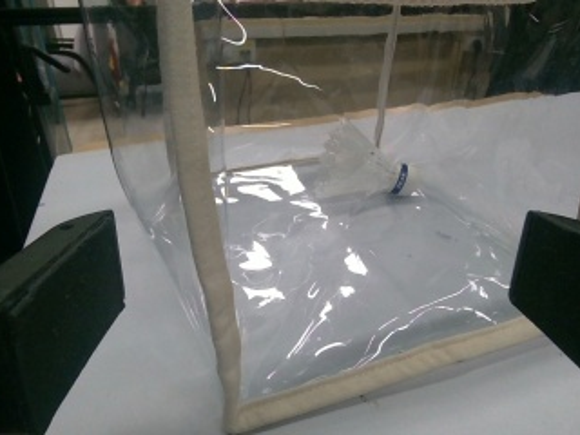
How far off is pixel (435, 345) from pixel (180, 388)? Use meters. 0.116 m.
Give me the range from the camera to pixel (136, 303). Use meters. 0.223 m.
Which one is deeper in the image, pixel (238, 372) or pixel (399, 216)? Pixel (399, 216).
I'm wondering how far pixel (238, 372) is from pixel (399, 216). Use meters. 0.192 m.
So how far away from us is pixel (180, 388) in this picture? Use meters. 0.177 m.
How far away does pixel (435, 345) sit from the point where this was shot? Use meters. 0.175 m.
